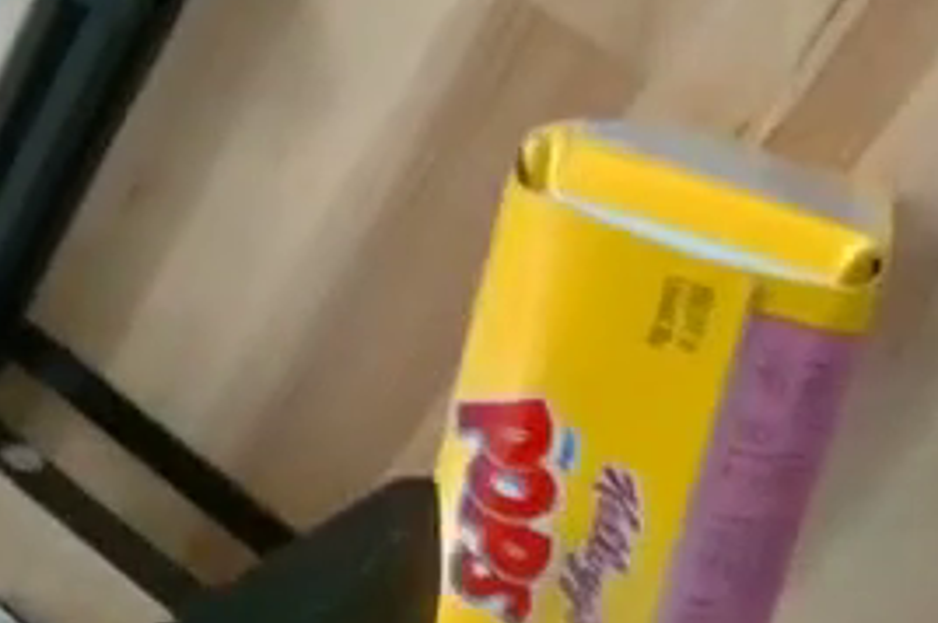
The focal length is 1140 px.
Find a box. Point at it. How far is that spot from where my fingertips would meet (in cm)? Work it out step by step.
Where the fingertips would meet: pixel (705, 528), depth ≈ 10.9 cm
Box: pixel (663, 519), depth ≈ 11.7 cm
Ahead = object depth - fingertip depth = 11.7 - 10.9 = 0.8 cm
Right of the fingertips ≈ -0.4 cm
Down from the fingertips ≈ 0.0 cm
Distance = √(ahead² + right² + down²) = √(0.8² + (-0.4)² + 0.0²) = 0.9 cm
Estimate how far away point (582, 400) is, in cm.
11.7
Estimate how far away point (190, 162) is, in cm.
26.5
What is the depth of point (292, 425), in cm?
27.0
